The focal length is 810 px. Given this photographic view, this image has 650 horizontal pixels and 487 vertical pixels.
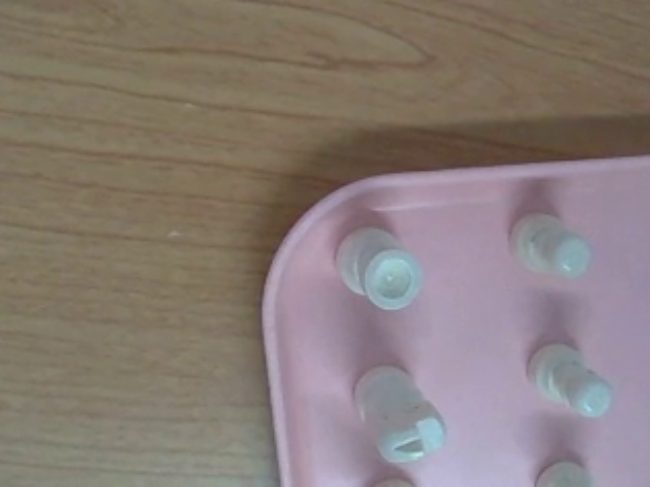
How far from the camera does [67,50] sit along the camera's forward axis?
197 millimetres

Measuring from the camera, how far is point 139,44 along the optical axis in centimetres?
19.9

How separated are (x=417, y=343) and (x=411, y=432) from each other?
0.131 ft

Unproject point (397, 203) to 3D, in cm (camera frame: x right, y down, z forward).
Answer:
(1.9, -1.0, 20.8)

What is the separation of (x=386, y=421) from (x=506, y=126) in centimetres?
8.4

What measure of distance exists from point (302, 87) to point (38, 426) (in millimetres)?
106

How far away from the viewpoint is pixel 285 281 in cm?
20.2

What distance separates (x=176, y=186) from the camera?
20.4cm

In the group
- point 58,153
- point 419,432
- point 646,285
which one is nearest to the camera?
point 419,432

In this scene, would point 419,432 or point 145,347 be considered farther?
point 145,347

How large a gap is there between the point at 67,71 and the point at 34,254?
0.044 metres

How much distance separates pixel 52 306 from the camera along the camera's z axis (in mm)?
204

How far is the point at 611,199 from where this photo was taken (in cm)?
21.6

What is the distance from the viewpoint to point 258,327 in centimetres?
21.1

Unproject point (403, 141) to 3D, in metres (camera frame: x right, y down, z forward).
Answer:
(0.021, -0.026, 0.210)

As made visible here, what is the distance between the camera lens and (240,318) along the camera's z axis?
0.210 m

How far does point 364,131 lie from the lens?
0.682 ft

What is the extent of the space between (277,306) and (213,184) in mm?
34

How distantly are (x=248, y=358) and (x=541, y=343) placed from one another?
80 mm

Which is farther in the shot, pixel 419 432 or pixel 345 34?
pixel 345 34

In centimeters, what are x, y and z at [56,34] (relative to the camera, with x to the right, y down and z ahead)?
(-6.0, -4.7, 19.6)

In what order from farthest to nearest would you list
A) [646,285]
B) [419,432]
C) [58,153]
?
[646,285] > [58,153] > [419,432]
